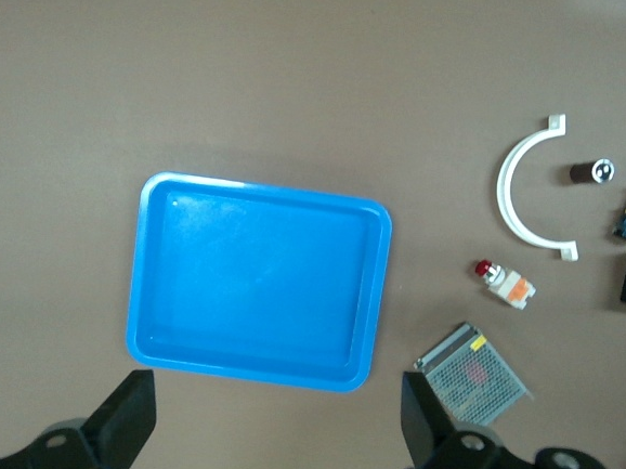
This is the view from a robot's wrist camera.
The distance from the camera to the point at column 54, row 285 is 57.6 cm.
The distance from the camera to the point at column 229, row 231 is 57.8 cm.
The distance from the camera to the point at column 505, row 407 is 57.5 cm.
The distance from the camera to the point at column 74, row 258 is 57.5 cm.
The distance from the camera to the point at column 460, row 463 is 9.7 cm.
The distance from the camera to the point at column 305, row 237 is 58.3 cm.
